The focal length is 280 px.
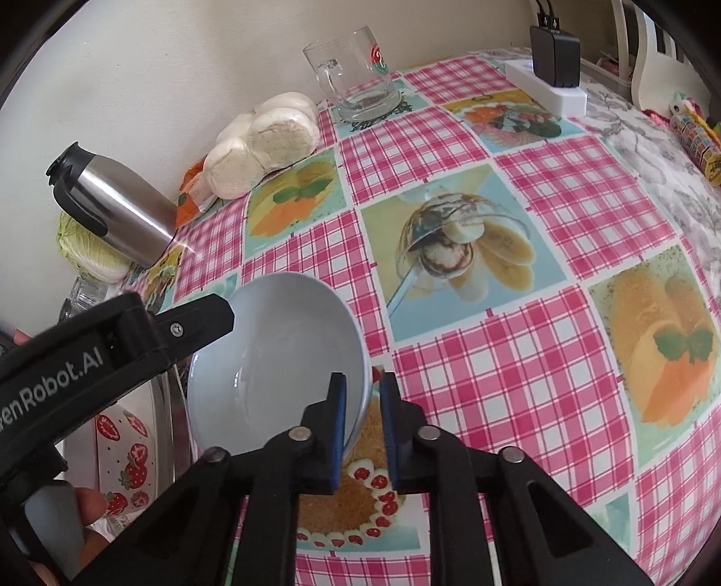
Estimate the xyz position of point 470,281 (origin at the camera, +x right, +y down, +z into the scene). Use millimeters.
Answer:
(67, -17, 157)

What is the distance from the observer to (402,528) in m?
0.12

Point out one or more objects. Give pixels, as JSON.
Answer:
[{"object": "strawberry bowl", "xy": [122, 433]}]

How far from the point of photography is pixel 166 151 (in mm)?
379

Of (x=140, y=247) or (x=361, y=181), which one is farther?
(x=140, y=247)

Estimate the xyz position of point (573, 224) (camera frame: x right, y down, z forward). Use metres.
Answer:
(0.145, -0.058, 0.139)

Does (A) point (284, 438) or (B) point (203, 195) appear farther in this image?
(B) point (203, 195)

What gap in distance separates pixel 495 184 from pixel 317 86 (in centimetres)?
39.6

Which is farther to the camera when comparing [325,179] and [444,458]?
[325,179]

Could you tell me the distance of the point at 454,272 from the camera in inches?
6.42

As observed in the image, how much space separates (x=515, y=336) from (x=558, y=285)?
0.04m

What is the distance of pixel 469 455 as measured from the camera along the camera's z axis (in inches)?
2.75

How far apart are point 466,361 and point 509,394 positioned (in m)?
0.03

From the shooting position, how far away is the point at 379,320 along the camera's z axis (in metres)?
0.17

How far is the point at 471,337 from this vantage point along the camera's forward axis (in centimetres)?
14.5

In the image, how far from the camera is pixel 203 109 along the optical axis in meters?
0.34

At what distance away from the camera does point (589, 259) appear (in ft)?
0.42

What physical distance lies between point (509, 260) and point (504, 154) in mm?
106
